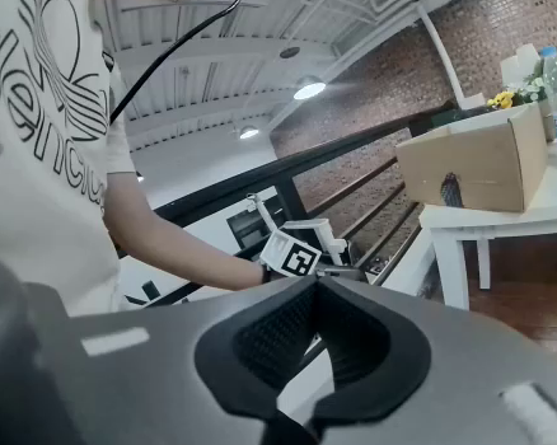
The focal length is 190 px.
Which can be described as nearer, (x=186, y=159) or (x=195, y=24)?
(x=195, y=24)

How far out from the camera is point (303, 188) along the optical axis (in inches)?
198.48

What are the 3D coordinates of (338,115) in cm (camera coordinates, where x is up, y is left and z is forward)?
(213.7, -115.5, 330.0)

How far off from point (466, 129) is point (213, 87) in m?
3.570

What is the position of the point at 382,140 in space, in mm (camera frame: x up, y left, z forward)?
(1422, -1803, 2837)

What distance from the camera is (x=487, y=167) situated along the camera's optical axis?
0.156m

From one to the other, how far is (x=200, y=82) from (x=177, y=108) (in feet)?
2.547

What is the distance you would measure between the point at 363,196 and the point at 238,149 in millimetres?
3239

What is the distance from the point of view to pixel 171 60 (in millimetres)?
1562

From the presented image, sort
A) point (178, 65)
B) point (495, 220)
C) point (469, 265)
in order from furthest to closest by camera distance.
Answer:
1. point (178, 65)
2. point (469, 265)
3. point (495, 220)

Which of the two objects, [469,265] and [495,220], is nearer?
[495,220]

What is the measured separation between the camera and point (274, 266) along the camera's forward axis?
338mm

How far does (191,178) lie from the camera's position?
425.4 centimetres

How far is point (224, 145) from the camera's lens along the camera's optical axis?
450.2 centimetres

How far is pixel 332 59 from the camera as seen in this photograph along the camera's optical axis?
8.644 feet

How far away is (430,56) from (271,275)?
3317mm

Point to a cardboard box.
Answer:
(477, 163)

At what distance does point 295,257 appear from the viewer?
335mm
